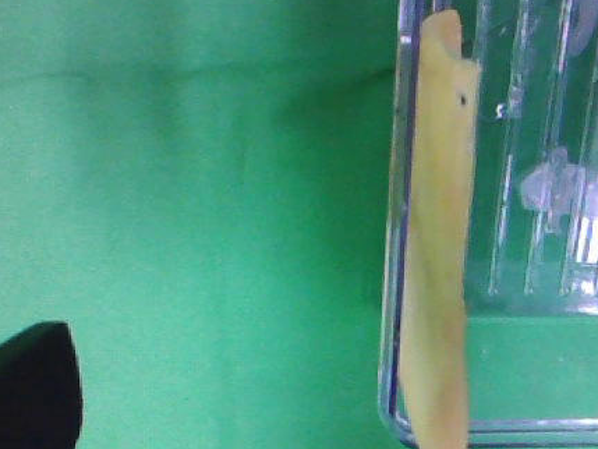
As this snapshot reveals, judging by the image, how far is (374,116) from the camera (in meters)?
0.186

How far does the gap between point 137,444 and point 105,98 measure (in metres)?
0.109

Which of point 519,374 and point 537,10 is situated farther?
point 519,374

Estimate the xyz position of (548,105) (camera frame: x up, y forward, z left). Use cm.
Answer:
(3.3, 18.4, -6.9)

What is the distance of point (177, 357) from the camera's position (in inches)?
8.39

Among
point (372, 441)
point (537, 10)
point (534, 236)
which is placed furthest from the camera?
point (372, 441)

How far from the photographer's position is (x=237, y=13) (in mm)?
176

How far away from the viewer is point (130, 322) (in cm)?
20.9

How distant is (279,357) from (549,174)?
97 millimetres

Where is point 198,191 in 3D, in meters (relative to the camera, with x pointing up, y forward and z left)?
(0.009, 0.194, 0.028)

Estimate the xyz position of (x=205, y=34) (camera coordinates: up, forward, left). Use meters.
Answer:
(0.049, 0.178, 0.024)

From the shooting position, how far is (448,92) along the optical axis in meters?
0.109

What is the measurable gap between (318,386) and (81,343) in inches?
2.82

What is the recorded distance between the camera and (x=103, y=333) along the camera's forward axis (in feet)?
0.688

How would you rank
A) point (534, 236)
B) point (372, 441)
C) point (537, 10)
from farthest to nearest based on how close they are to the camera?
point (372, 441), point (534, 236), point (537, 10)

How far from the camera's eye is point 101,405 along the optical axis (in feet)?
0.717

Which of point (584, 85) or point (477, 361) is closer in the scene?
point (584, 85)

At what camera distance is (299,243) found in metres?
0.200

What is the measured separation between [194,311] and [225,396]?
0.030m

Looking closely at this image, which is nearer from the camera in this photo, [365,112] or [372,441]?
[365,112]

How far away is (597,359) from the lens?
215mm

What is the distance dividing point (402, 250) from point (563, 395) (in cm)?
10.6

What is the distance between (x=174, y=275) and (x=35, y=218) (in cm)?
4.0
